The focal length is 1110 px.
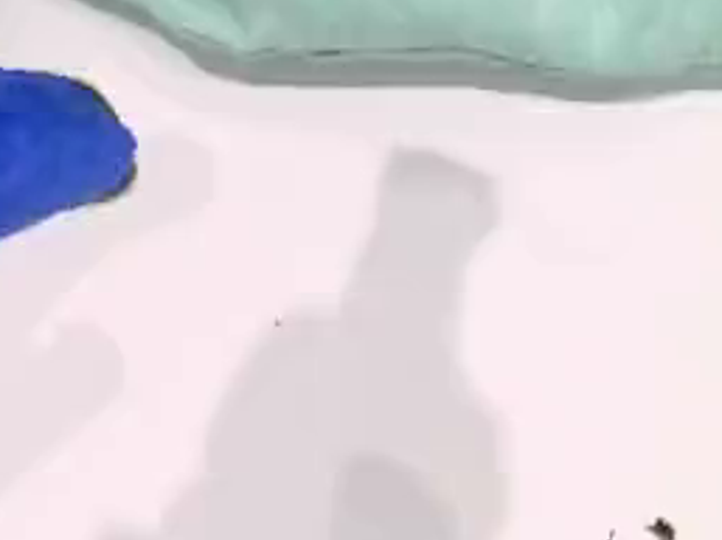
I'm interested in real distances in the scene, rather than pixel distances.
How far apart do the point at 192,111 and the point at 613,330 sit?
0.240ft

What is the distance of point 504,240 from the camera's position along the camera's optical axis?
15.4 centimetres

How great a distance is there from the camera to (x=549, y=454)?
14.7 cm

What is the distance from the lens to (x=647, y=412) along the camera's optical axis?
0.470 ft

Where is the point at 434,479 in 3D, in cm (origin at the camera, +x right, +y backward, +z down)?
(0.9, -15.2, 2.8)

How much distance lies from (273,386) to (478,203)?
0.129ft

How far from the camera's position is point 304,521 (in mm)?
157

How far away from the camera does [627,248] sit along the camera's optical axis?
0.484ft

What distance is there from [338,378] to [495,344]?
0.02 metres

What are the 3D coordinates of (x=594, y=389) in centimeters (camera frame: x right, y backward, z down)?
(2.8, -14.6, 1.5)

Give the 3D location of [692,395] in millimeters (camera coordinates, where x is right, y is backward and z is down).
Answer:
(39, -142, 15)

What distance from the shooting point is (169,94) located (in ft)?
0.58

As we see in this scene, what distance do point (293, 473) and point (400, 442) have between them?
1.6 centimetres

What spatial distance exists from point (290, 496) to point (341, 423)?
1.3 cm

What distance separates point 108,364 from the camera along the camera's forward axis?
0.569 feet

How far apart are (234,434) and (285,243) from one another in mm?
29

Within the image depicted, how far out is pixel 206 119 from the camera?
6.89 inches

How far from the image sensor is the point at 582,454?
5.72 inches
